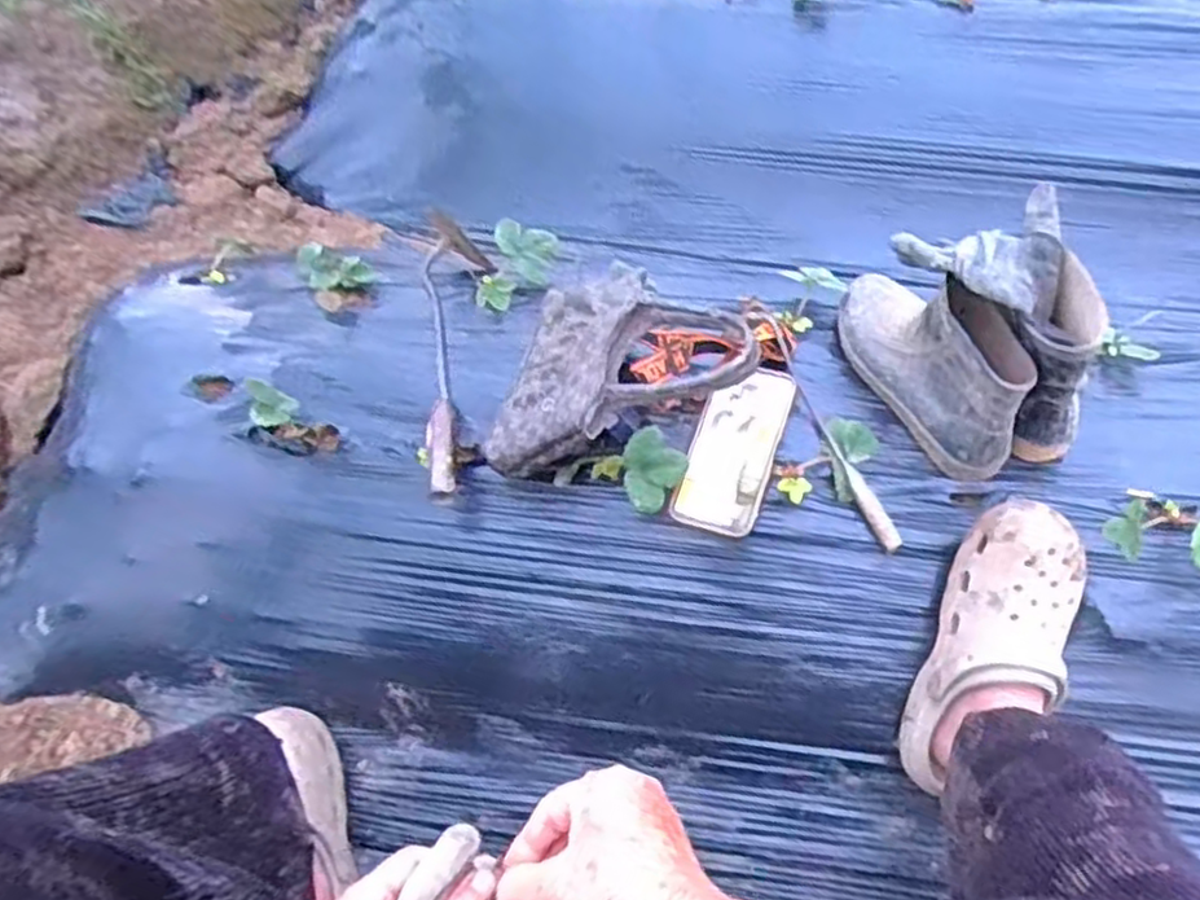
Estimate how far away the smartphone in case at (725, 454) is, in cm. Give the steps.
Endpoints: (758, 369), (707, 532)
True size ≈ 15.7 cm
Size in pixels = √((758 − 707)² + (532 − 369)²) = 171 px
Focal length ≈ 880 px
Distance from the camera = focal length × true size / size in pixels = 880 × 15.7 / 171 = 80.8 cm
